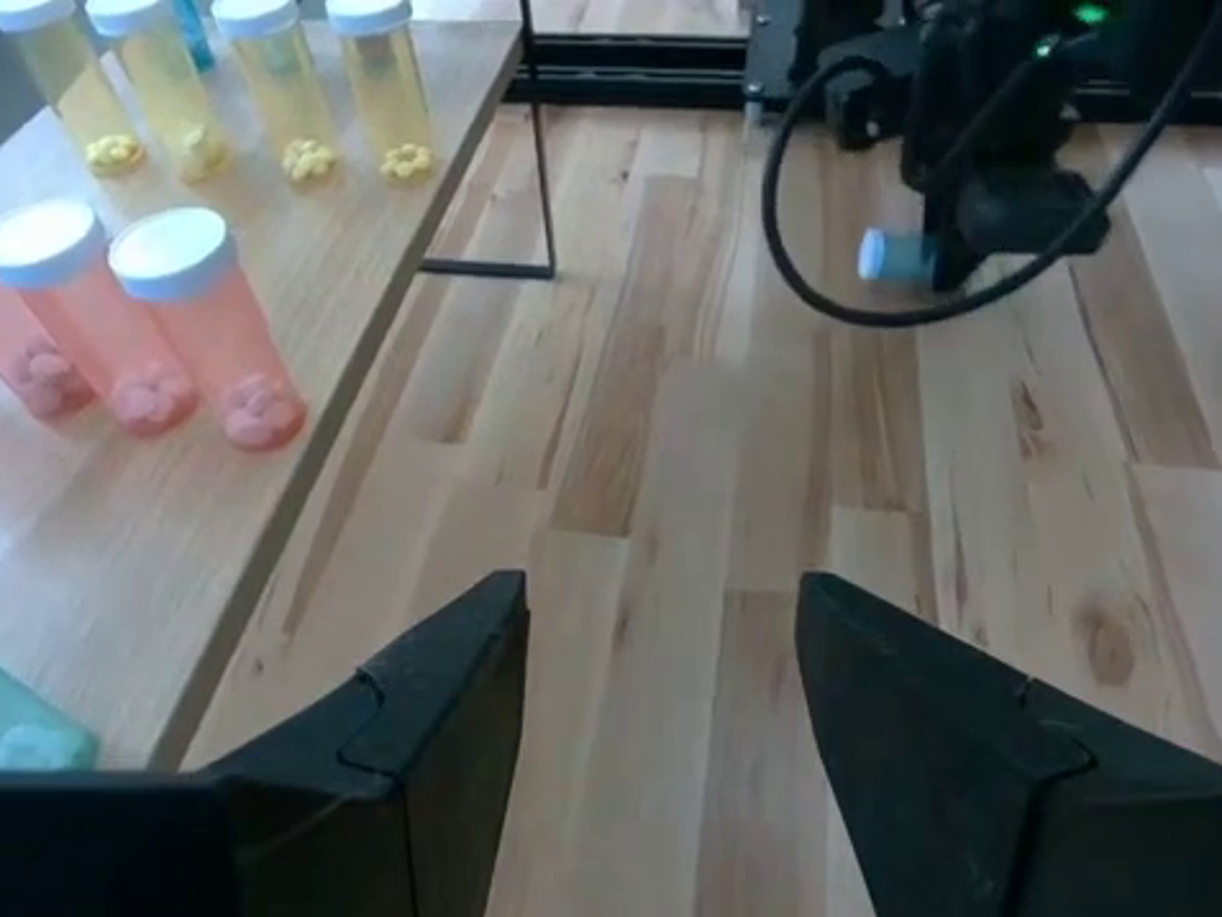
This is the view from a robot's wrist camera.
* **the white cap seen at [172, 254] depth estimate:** 183 millimeters
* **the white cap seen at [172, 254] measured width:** 26 millimeters
